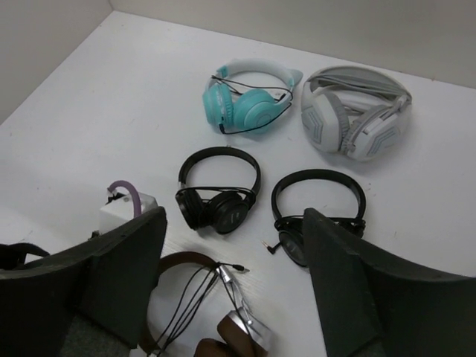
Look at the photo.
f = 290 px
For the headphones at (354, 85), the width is 180 mm.
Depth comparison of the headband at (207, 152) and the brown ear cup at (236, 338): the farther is the headband.
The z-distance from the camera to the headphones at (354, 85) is 540 mm.
